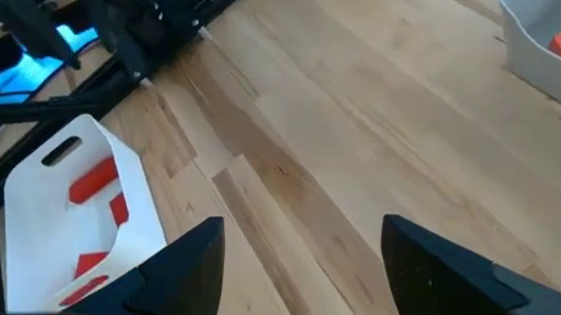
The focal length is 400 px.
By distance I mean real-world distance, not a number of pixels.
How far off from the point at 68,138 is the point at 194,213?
182mm

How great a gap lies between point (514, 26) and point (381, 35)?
0.480 feet

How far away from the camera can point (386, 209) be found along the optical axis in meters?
0.344

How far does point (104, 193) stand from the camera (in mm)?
490

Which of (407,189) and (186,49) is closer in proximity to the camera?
(407,189)

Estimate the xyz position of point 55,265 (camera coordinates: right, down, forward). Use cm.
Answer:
(-26.6, 12.8, 45.5)

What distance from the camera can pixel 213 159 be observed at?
44.7 cm

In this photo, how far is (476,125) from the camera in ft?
1.134

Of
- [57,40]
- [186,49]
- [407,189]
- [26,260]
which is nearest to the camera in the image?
[57,40]

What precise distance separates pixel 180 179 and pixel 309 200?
16.3 cm

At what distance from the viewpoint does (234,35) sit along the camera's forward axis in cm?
52.6

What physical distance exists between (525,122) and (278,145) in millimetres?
224

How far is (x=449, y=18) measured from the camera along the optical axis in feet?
1.320

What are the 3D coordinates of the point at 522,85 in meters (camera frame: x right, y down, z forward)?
(0.209, -0.062, 0.345)

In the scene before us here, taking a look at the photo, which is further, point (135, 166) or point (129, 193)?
point (135, 166)

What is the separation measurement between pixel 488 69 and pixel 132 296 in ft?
1.252

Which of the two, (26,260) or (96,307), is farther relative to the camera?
(26,260)

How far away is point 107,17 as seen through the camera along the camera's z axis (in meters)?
0.308

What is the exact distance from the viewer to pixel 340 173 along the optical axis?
37.7cm

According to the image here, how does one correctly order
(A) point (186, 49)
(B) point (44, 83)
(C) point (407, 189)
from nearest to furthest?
(C) point (407, 189)
(A) point (186, 49)
(B) point (44, 83)

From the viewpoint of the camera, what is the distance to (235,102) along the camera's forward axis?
0.471 m

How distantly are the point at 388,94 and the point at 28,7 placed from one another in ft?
1.031

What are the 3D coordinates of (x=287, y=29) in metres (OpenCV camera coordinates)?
(0.009, -0.157, 0.489)
